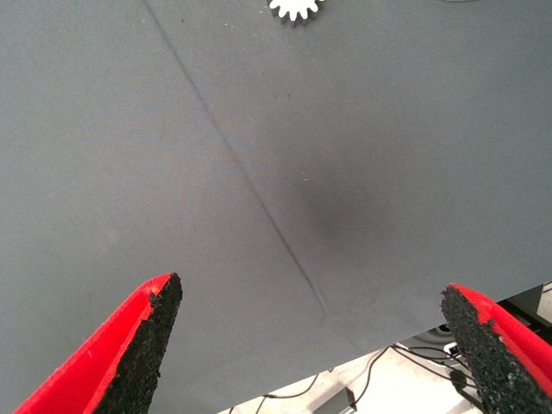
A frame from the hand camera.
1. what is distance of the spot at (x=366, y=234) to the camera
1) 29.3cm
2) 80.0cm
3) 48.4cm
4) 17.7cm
1
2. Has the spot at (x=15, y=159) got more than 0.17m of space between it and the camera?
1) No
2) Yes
2
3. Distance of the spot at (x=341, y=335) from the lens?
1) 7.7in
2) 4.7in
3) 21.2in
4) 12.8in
4
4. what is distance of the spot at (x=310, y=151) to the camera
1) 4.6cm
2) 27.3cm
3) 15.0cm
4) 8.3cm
2
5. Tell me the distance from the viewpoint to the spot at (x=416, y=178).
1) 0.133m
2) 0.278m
2
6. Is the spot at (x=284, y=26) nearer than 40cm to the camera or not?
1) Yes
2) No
1
